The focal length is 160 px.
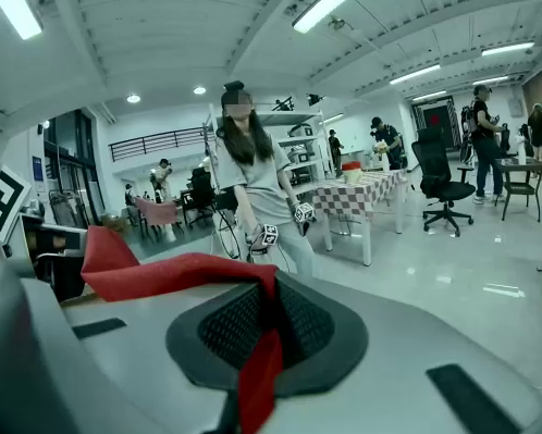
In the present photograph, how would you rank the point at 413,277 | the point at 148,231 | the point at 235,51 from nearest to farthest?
the point at 413,277 → the point at 235,51 → the point at 148,231

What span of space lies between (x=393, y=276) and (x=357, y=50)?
3.267 m

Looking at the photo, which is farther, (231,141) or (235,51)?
(235,51)

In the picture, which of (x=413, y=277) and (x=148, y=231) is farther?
(x=148, y=231)

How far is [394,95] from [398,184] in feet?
13.869

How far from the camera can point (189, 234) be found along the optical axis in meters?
2.604

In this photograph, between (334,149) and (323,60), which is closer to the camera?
(323,60)

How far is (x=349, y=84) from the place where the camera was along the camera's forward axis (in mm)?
2956

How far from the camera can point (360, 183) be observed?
1.234 meters

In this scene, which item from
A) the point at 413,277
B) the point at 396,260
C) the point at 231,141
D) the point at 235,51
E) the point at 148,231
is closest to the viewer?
the point at 231,141

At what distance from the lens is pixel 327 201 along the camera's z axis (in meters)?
1.512

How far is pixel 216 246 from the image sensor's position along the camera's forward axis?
2.336 metres

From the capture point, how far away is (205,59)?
1.582 metres

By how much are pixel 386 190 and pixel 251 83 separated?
264.5cm

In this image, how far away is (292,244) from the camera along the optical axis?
3.293 ft

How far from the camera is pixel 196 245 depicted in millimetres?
2241

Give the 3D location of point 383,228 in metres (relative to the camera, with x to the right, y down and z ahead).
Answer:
(1.384, 0.180, 1.797)

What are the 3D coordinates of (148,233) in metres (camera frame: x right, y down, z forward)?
(-2.728, 0.431, 3.219)

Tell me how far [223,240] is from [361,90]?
4.853 metres

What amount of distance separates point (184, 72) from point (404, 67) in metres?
4.423

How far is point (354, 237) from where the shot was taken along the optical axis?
1843 millimetres

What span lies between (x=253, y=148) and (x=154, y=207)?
2454mm

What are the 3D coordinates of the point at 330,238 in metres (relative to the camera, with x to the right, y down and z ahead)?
(0.637, 0.244, 1.719)
